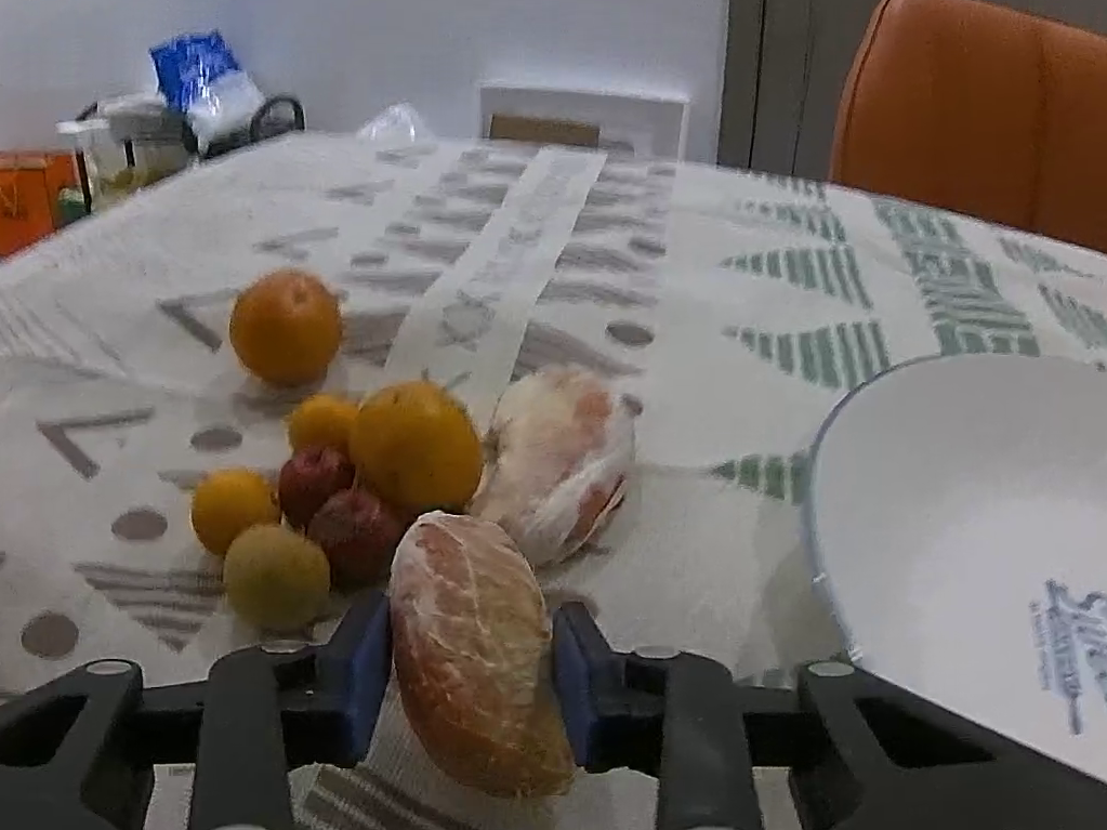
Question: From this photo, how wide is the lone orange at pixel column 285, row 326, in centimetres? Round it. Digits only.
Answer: 4

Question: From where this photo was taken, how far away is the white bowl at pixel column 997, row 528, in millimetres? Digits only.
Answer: 207

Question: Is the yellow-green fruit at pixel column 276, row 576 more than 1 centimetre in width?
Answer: Yes

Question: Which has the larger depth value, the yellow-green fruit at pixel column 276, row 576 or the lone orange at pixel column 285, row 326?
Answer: lone orange

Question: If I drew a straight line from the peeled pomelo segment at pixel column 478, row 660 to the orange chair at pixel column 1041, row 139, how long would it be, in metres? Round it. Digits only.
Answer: 0.81

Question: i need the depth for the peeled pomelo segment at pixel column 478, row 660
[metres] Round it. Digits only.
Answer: 0.12

